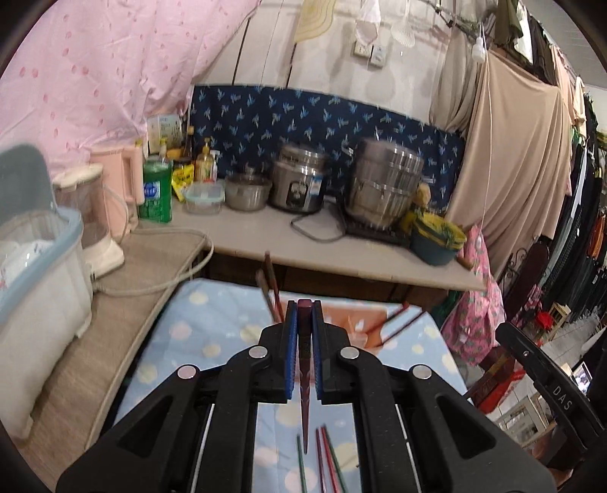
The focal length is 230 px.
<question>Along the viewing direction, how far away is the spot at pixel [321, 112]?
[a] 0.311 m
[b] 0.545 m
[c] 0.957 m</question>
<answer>[c] 0.957 m</answer>
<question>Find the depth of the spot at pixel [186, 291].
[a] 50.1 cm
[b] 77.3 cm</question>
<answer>[a] 50.1 cm</answer>
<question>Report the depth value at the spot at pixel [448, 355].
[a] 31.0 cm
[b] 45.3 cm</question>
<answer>[b] 45.3 cm</answer>
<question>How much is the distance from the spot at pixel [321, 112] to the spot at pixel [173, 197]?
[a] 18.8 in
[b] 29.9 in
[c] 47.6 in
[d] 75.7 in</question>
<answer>[b] 29.9 in</answer>
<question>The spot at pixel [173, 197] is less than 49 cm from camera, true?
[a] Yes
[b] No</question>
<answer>[b] No</answer>
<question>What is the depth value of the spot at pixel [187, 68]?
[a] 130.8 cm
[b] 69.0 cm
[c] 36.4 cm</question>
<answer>[b] 69.0 cm</answer>
